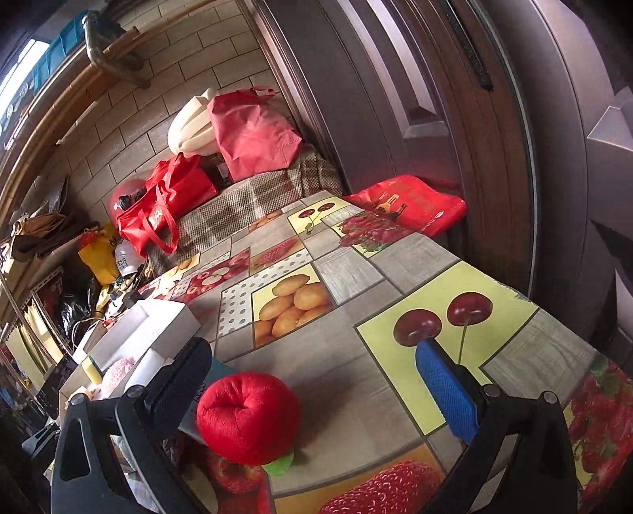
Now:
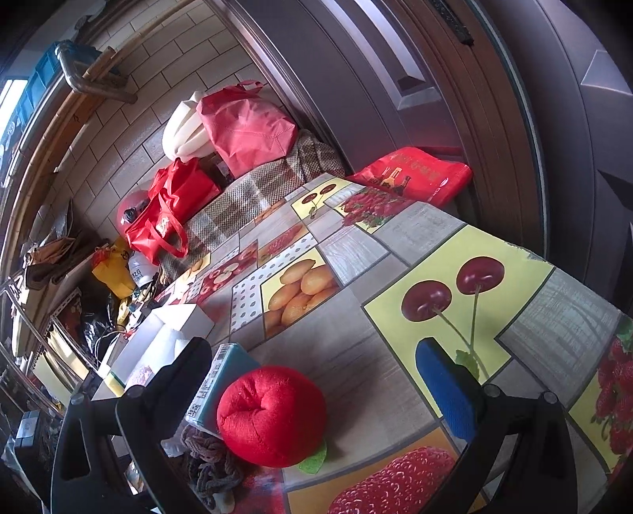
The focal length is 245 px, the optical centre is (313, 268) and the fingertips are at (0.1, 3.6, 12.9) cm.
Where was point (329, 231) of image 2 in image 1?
[325, 249]
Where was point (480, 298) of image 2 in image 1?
[468, 330]
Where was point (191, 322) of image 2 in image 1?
[178, 321]
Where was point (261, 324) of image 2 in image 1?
[250, 332]
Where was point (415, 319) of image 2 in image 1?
[406, 344]
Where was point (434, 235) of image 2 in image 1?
[429, 267]
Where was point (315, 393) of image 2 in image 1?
[301, 404]
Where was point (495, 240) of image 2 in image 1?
[487, 278]
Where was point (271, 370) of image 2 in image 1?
[258, 375]
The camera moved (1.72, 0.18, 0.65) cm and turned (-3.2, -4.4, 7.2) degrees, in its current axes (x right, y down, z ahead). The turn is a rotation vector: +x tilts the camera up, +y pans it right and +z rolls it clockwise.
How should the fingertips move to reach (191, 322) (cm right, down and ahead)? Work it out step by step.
Same point in image 1: (178, 321)
Lens distortion: too large to triangulate
Estimated depth ≈ 30.7 cm
Right of the camera ≈ -17.2 cm
Down from the camera ≈ 7.6 cm
From the fingertips = (right, down, depth) - fingertips = (-17.2, 7.6, 30.7) - (0.1, 3.6, 12.9) = (-17.3, 4.0, 17.8) cm
Between the fingers? no
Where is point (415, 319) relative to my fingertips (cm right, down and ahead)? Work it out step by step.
Same point in image 1: (406, 344)
Lens distortion: small
Without the rotation = (406, 344) rotated by (3.2, 4.4, -7.2) degrees = (435, 318)
Disparity in x = 435 - 415 = 20 px
Pixels from centre = 435 - 313 = 122 px
Depth = (focal length · move right - pixels from centre · move ahead) / disparity = (245 · 1.72 - 122 · 0.65) / 20 = (421.4 - 79.3) / 20 = 342.1 / 20 = 17.1 cm
Right of the camera ≈ 7.7 cm
Down from the camera ≈ 3.8 cm
From the fingertips = (right, down, depth) - fingertips = (7.7, 3.8, 17.1) - (0.1, 3.6, 12.9) = (7.6, 0.2, 4.2) cm
Between the fingers? no
